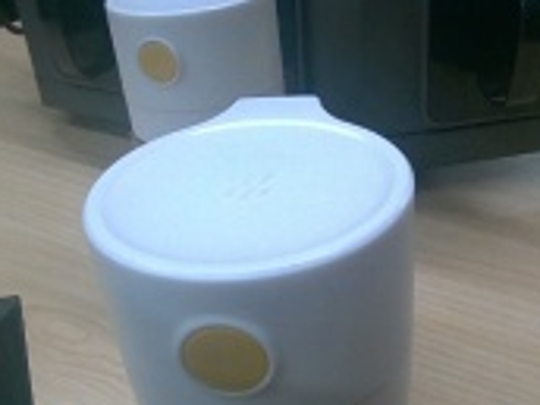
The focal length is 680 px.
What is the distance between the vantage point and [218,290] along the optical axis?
104mm

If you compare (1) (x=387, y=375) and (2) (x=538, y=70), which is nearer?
(1) (x=387, y=375)

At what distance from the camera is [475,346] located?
0.883ft

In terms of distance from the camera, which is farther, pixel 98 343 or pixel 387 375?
pixel 98 343

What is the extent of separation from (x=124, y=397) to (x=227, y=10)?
0.150 m

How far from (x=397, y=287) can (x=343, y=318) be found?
13 millimetres

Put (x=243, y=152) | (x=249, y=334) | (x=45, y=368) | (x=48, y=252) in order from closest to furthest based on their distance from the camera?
(x=249, y=334), (x=243, y=152), (x=45, y=368), (x=48, y=252)

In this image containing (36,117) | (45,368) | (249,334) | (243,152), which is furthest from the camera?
(36,117)

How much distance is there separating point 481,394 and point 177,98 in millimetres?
155

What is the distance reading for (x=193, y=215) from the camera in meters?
0.119

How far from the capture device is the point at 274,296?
0.104 metres

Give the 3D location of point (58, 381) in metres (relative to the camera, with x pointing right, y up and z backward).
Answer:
(-0.087, -0.074, -0.278)

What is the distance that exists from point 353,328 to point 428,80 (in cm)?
23.9

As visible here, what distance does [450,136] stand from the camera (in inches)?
13.71

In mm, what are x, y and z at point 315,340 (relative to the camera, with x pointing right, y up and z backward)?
(8, -23, -110)

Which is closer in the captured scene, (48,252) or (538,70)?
(538,70)

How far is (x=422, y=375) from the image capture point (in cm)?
25.9

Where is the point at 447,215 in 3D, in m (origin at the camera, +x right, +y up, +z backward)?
(0.093, -0.007, -0.357)

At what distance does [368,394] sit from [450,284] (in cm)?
19.4

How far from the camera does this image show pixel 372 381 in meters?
0.121

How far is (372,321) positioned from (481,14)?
244 mm

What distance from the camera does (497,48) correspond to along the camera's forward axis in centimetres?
31.6

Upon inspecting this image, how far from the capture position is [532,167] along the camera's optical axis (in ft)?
1.283
